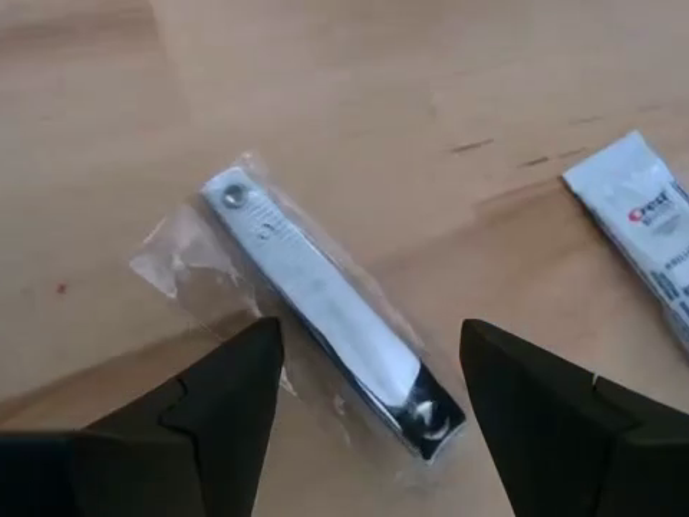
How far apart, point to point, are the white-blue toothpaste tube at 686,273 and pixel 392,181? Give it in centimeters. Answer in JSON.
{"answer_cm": 8.9}

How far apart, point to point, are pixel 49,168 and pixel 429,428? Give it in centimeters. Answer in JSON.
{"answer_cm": 10.2}

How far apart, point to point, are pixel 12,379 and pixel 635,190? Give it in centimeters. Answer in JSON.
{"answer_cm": 16.9}

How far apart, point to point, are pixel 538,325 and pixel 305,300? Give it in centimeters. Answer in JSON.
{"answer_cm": 7.1}

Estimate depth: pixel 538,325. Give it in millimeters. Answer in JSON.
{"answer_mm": 133}

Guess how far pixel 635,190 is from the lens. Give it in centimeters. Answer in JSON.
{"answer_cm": 14.1}

